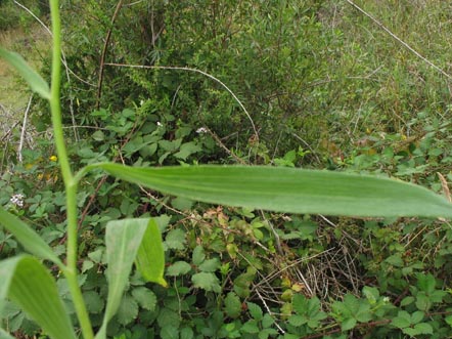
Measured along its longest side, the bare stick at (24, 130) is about 0.30 m.
